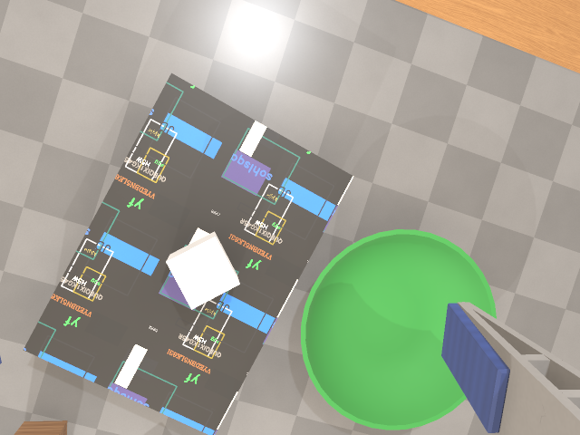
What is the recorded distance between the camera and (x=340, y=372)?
1.023 ft

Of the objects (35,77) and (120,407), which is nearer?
(35,77)

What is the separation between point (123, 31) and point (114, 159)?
7.9 centimetres

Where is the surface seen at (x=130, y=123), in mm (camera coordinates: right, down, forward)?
(-99, -58, 290)

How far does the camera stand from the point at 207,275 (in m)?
0.242

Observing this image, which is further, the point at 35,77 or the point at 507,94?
the point at 507,94

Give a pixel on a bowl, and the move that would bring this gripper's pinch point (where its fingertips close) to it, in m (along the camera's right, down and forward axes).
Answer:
(389, 327), offset (0.082, 0.049, 0.219)

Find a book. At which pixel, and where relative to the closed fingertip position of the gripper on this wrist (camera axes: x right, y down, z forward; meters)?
(166, 210), offset (-0.054, -0.029, 0.159)

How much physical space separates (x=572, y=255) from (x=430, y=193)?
0.116 metres

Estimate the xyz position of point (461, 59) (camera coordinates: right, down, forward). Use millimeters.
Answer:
(114, -106, 324)

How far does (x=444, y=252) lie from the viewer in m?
0.306

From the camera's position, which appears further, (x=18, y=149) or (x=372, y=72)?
(x=372, y=72)

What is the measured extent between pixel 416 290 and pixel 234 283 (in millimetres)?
140

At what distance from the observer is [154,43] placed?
289mm

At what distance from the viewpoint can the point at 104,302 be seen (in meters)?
0.262

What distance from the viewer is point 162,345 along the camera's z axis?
0.882 feet

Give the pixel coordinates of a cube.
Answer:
(202, 270)

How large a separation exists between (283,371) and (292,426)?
0.039m

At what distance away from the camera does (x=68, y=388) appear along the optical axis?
29.4 centimetres

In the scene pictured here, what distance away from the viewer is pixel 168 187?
0.263 meters
